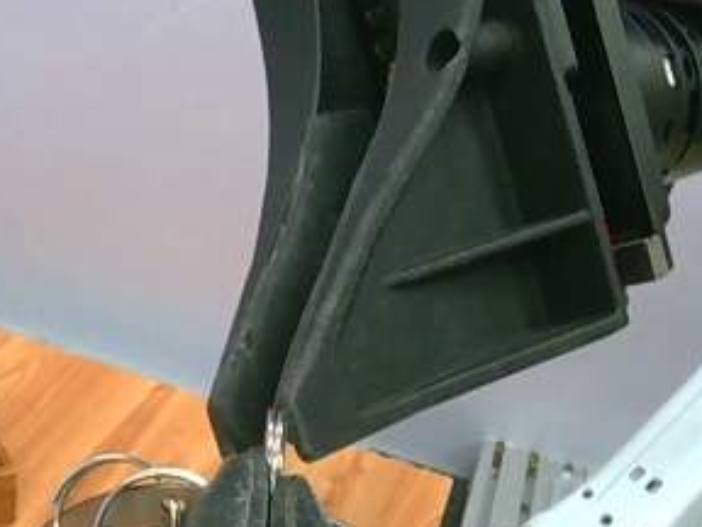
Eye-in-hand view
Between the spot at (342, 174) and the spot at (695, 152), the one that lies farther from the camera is the spot at (695, 152).
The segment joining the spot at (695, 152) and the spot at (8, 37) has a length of 0.65 meters.
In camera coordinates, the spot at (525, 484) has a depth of 0.78 meters.
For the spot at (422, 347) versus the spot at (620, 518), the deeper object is the spot at (620, 518).
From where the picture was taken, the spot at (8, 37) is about 0.78 meters away.
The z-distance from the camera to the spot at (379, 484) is 0.74 meters.
